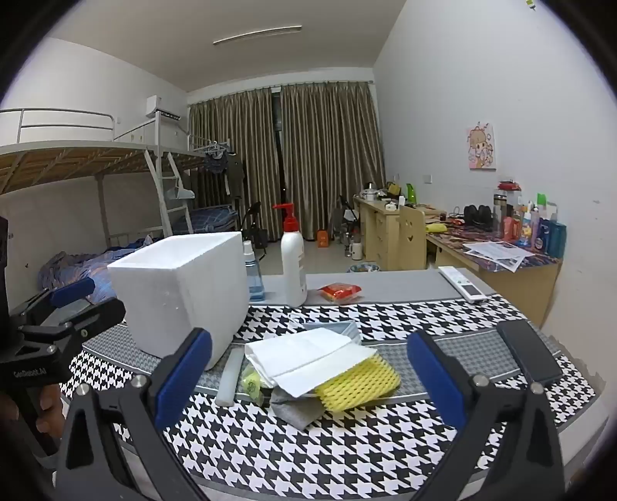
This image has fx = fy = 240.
white cloth pixel: [308, 356]
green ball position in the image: No green ball visible
sensor-to-pump bottle @ [292, 265] distance (millimeters): 423
